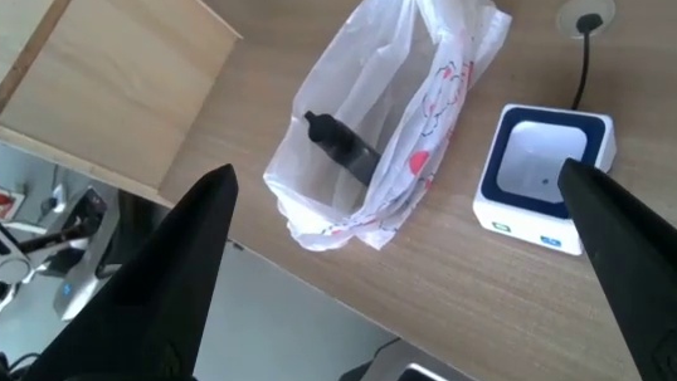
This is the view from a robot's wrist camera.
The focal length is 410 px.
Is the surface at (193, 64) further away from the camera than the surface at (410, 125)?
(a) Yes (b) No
(a) Yes
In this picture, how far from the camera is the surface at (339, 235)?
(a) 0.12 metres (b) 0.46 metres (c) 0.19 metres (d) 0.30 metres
(b) 0.46 metres
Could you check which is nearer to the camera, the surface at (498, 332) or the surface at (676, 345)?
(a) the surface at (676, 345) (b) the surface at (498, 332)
(a) the surface at (676, 345)
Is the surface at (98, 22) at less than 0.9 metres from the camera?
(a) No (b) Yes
(b) Yes
